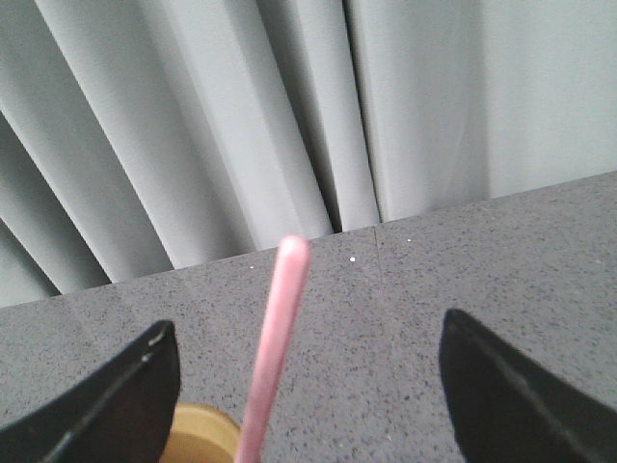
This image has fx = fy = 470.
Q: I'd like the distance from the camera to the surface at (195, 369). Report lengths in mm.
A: 395 mm
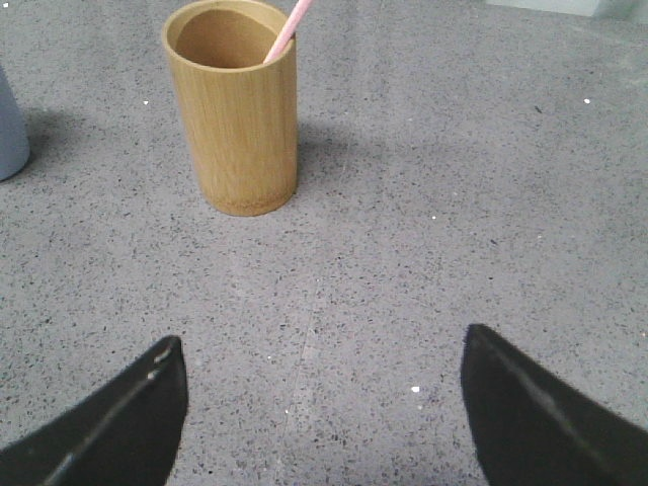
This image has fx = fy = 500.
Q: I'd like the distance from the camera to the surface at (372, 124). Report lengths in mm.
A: 456 mm
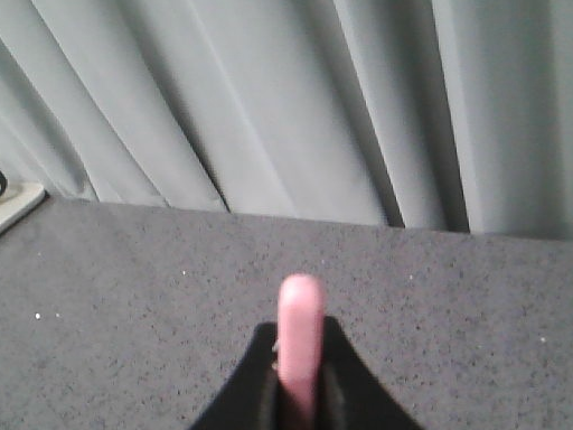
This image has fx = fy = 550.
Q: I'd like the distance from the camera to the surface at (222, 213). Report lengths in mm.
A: 638 mm
